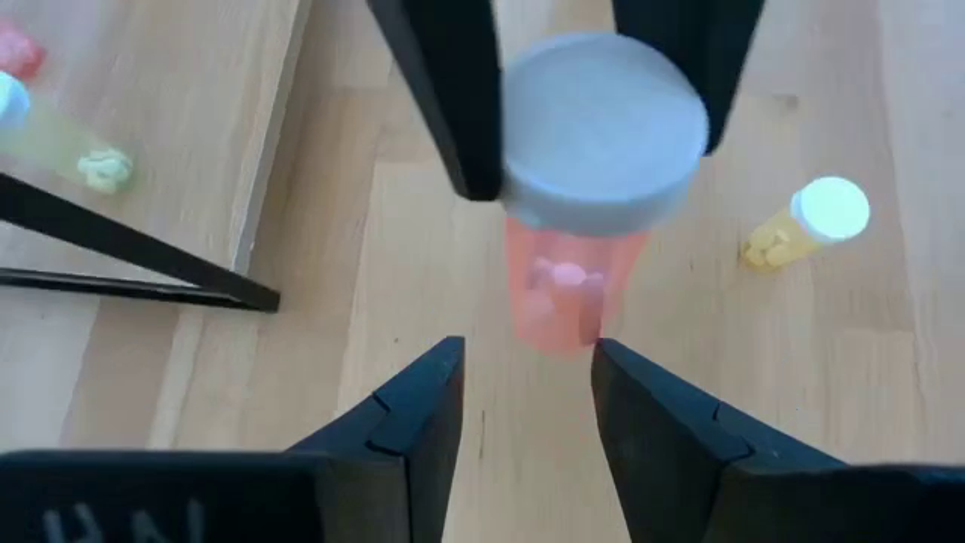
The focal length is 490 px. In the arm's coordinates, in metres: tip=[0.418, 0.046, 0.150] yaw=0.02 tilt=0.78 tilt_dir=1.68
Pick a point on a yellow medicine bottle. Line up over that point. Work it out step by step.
Yellow medicine bottle: at (822, 219)
Going straight down, the gripper lands at: (532, 434)
Offset right in the picture ≈ 0.122 m
Offset up in the picture ≈ 0.075 m
Picture right, in the arm's axes = (cos(yaw), sin(yaw)) = (cos(0.02), sin(0.02)) = (1.000, 0.020)
Picture up, in the arm's axes = (-sin(yaw), cos(yaw)) = (-0.020, 1.000)
Move = offset right · picture right + offset up · picture up = 0.122 · (1.000, 0.020) + 0.075 · (-0.020, 1.000) = (0.120, 0.077) m
New position = tip + move = (0.418, 0.046) + (0.120, 0.077) = (0.538, 0.123) m
Length of the move = √(0.120² + 0.077²) = 0.143 m
Lined up before moving (within 0.02 m)? 0.143 ≥ 0.02, so no
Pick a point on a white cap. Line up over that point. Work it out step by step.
White cap: at (605, 113)
Going straight down, the gripper lands at: (532, 434)
Offset right in the picture ≈ 0.010 m
Offset up in the picture ≈ 0.016 m
Picture right, in the arm's axes = (cos(yaw), sin(yaw)) = (cos(0.02), sin(0.02)) = (1.000, 0.020)
Picture up, in the arm's axes = (-sin(yaw), cos(yaw)) = (-0.020, 1.000)
Move = offset right · picture right + offset up · picture up = 0.010 · (1.000, 0.020) + 0.016 · (-0.020, 1.000) = (0.010, 0.016) m
New position = tip + move = (0.418, 0.046) + (0.010, 0.016) = (0.428, 0.062) m
Length of the move = √(0.010² + 0.016²) = 0.019 m
Lined up before moving (within 0.02 m)? 0.019 < 0.02, so yes
